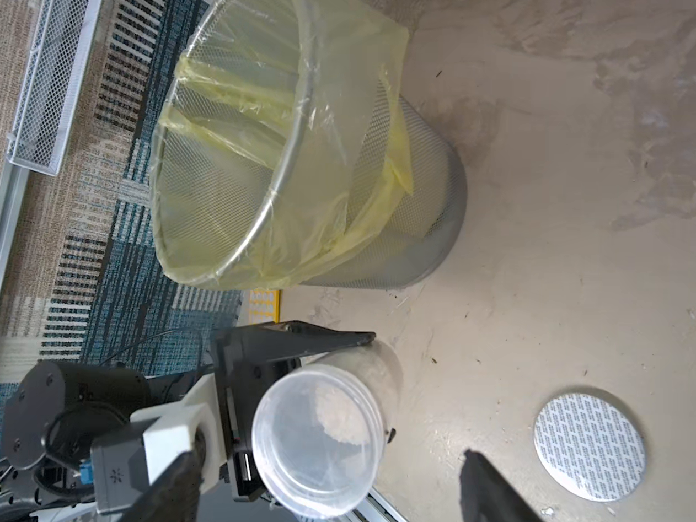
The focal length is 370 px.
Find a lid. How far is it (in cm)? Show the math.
Location: (318, 442)
Opposite edges: (252, 423), (380, 459)
Size in pixels = sqrt((380 - 252)^2 + (459 - 423)^2) = 133 px
Real size ≈ 5.4 cm
Distance = focal length * real size / size in pixels = 370 * 5.4 / 133 = 15.0 cm
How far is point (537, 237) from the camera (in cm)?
38.9
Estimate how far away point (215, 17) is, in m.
0.367
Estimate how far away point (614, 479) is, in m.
0.316
